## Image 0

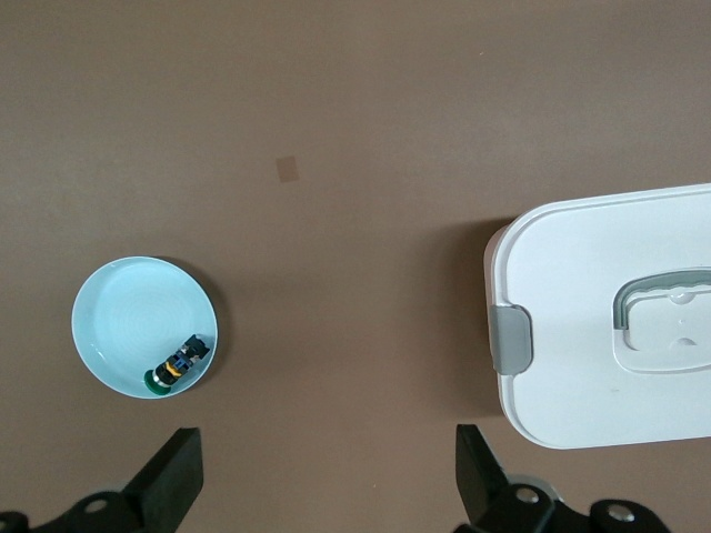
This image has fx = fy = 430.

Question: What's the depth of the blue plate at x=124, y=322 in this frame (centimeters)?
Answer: 55.6 cm

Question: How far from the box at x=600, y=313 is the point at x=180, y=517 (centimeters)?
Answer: 37.5 cm

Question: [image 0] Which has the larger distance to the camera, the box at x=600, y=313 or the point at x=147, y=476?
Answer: the box at x=600, y=313

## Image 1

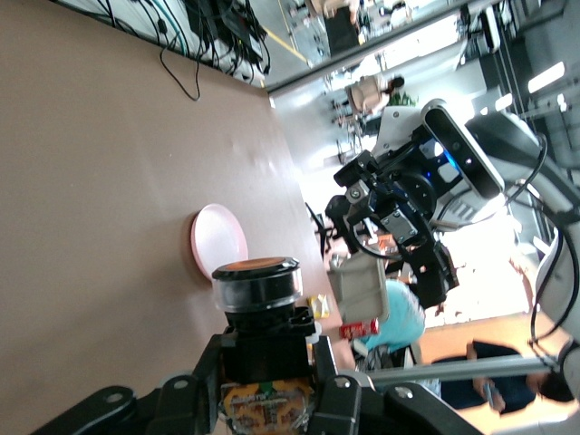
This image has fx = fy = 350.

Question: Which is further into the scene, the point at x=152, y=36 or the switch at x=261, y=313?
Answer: the point at x=152, y=36

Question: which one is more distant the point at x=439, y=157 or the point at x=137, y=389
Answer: the point at x=137, y=389

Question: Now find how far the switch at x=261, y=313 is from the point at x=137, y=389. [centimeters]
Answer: 48.6 cm

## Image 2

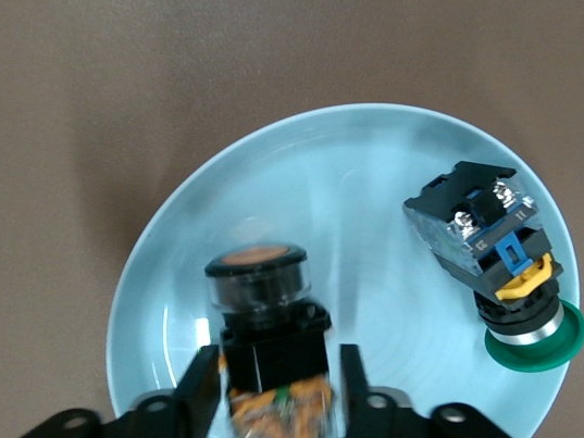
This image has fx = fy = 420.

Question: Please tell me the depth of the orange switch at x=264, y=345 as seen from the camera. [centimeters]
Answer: 13.5 cm

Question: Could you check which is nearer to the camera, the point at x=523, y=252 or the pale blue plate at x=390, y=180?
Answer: the point at x=523, y=252

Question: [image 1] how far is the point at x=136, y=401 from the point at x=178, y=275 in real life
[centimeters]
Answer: 56.4 cm

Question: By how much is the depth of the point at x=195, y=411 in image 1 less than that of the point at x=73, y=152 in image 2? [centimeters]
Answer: 4.5 cm

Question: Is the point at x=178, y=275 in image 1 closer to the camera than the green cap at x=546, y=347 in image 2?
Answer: no

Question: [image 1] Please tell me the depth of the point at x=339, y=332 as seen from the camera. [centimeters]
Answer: 134.6 cm

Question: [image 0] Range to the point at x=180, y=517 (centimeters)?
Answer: 13.3 cm

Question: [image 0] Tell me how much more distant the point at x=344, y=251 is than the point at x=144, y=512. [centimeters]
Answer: 42.7 cm

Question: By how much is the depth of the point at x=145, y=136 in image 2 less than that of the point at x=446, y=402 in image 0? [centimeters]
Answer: 41.4 cm

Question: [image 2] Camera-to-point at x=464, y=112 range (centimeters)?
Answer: 16.3 cm

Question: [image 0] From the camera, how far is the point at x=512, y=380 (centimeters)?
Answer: 39.8 cm

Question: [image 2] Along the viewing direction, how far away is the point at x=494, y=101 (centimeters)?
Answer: 16.3 cm

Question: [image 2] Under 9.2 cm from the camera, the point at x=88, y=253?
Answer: no

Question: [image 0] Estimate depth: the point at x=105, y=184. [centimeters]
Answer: 53.3 cm

